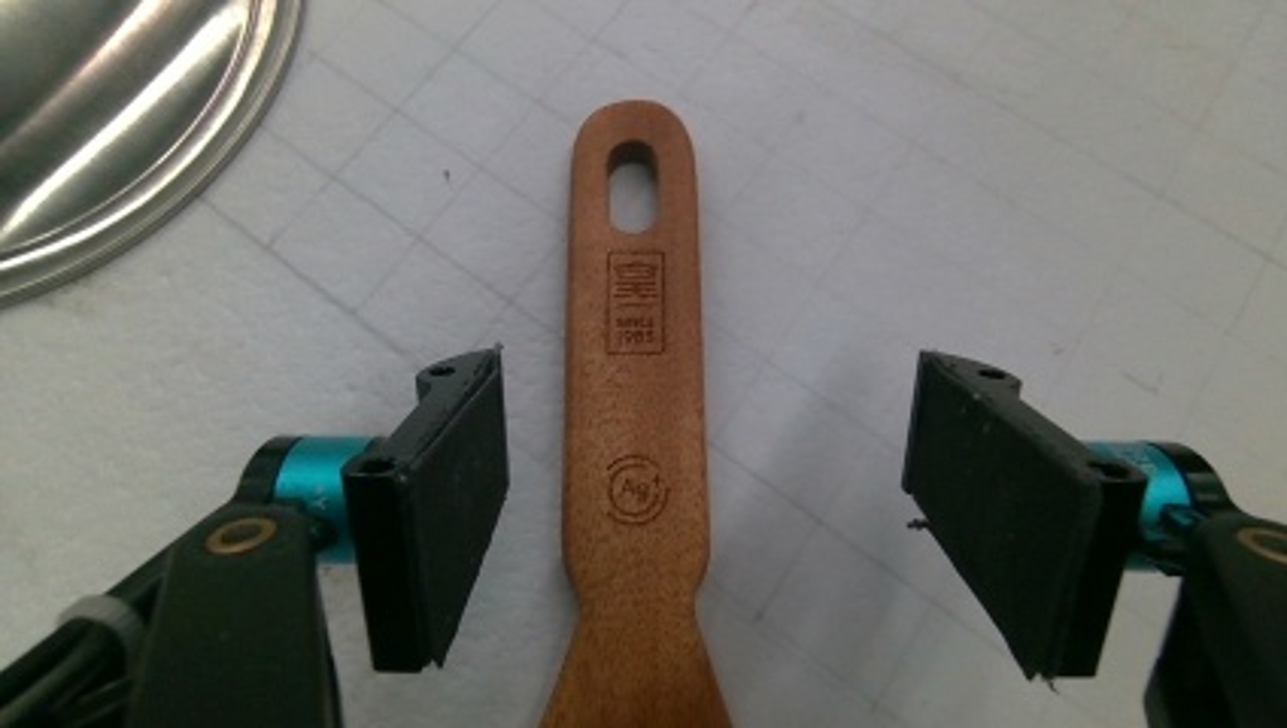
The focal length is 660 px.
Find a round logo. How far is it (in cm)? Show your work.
Location: (635, 489)
Endpoints: (637, 456), (637, 523)
Size in the image = 523 - 456 = 67 px
Real size: about 1.1 cm
Depth = focal length * real size / size in the image = 660 * 1.1 / 67 = 10.8 cm
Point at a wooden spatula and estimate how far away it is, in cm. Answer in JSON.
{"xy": [635, 677], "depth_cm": 10.7}
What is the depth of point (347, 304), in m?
0.131
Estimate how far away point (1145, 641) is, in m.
0.112
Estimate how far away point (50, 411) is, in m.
0.125
